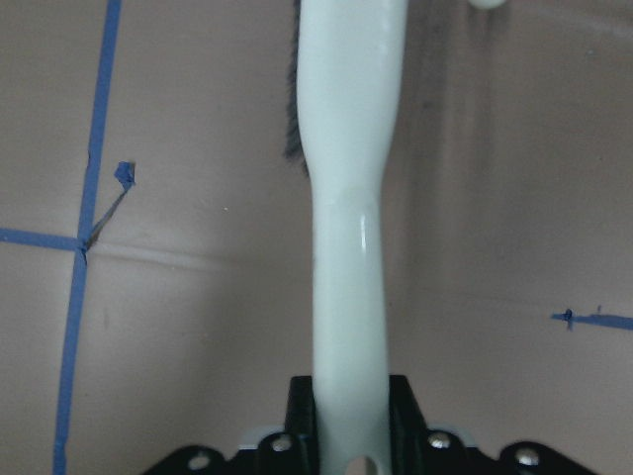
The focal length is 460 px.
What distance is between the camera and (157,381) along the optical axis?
35.6 cm

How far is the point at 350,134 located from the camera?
0.153m

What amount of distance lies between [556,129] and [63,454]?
466 mm

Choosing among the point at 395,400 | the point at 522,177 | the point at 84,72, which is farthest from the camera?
the point at 522,177

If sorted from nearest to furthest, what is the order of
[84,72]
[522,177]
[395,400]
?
[395,400], [84,72], [522,177]

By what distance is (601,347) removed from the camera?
38.0cm

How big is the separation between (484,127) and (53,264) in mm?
351

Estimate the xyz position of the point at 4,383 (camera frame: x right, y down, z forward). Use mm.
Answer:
(-240, 110, 348)

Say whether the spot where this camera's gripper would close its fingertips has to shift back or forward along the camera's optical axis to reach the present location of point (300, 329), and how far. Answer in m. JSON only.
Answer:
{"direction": "forward", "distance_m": 0.202}

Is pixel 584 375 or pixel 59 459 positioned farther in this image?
pixel 584 375

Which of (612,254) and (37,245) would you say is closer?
(37,245)

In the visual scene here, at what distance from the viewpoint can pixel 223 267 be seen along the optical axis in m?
0.356

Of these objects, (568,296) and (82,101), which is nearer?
(82,101)

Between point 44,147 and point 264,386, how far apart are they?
0.811 feet

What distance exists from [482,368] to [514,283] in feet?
0.243

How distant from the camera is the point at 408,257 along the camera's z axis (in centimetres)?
36.6

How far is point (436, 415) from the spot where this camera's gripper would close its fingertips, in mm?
243

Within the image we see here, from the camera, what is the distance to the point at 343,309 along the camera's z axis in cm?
14.5

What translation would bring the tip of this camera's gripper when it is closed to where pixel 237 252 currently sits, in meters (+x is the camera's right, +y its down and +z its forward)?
(-0.075, -0.047, 0.196)

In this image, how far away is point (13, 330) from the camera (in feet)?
1.138

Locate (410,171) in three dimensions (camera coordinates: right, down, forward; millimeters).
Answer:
(73, -54, 364)

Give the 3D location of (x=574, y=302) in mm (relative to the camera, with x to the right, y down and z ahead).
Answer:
(210, 52, 377)

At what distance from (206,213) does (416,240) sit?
6.56 inches

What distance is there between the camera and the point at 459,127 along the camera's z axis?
0.365m

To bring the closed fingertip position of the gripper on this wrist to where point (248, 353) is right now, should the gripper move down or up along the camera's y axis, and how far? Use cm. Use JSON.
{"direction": "down", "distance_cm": 3.2}

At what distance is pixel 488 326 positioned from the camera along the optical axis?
0.372m

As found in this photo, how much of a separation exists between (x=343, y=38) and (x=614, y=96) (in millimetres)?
324
